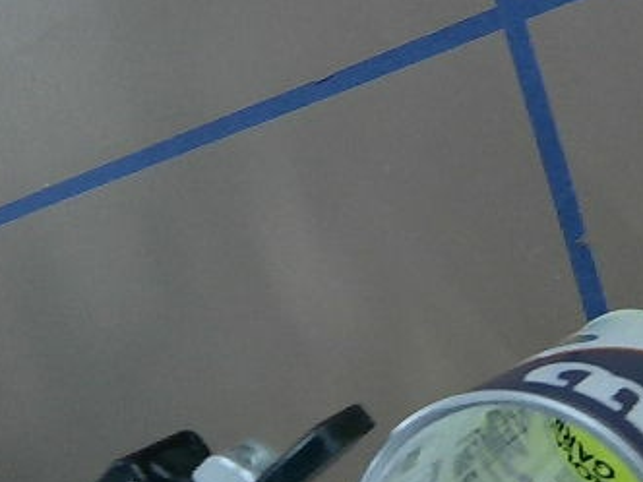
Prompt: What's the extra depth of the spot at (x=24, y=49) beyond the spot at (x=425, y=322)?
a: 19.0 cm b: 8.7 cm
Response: b

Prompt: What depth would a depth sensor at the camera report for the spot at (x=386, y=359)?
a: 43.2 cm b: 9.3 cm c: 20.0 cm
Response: a

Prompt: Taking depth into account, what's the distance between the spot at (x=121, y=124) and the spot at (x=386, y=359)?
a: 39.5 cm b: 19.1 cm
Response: b

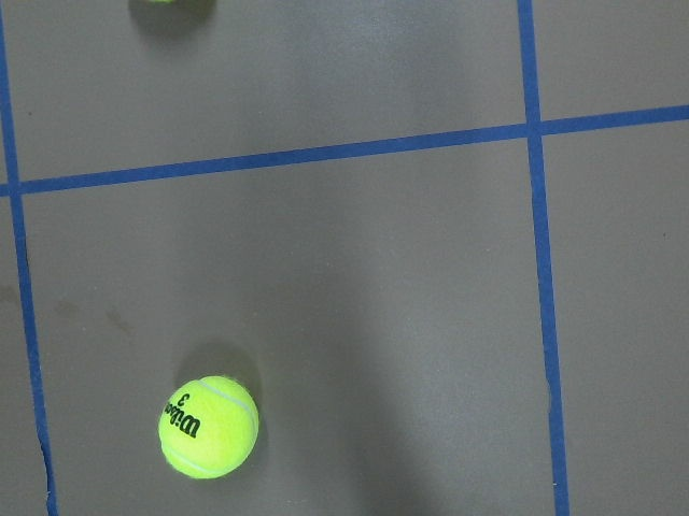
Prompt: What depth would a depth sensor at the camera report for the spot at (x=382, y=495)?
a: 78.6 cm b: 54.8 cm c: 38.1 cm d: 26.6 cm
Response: c

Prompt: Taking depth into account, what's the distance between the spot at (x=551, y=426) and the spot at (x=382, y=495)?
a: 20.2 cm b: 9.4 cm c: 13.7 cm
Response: c

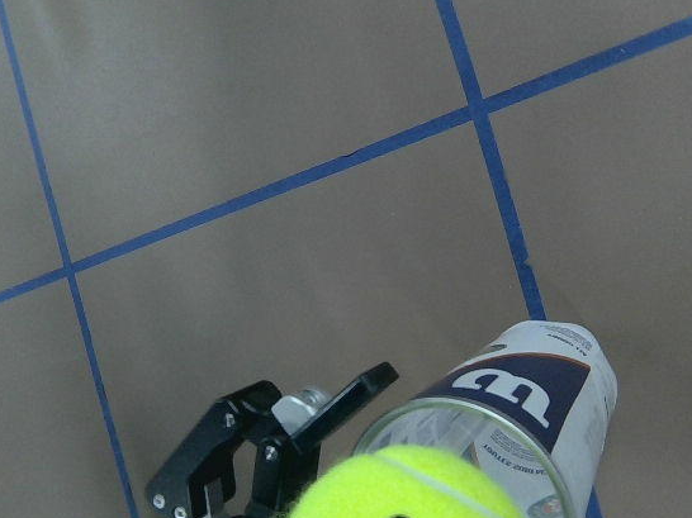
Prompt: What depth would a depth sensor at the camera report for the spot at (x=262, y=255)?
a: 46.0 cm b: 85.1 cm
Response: a

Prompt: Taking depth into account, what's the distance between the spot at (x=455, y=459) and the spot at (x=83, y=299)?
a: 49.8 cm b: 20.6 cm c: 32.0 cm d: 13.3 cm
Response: a

